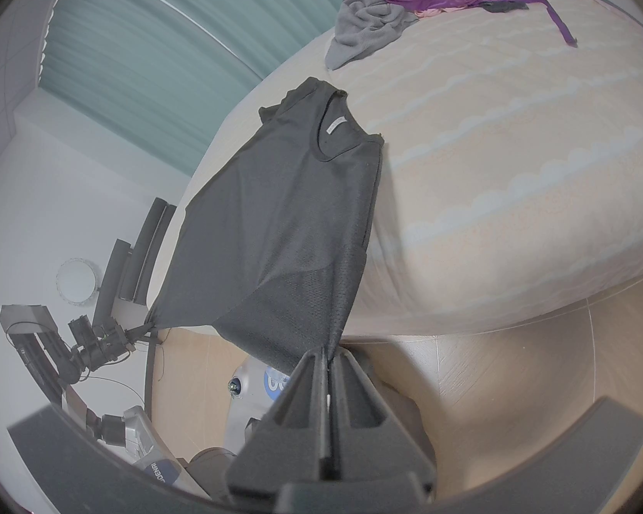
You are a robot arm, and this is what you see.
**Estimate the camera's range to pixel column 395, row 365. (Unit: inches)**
18.3

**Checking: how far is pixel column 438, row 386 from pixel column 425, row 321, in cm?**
37.2

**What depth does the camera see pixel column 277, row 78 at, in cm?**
71.7

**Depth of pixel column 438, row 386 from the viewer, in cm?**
38.1

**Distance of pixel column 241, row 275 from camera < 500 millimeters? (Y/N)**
Y

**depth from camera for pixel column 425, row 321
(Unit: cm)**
16.7

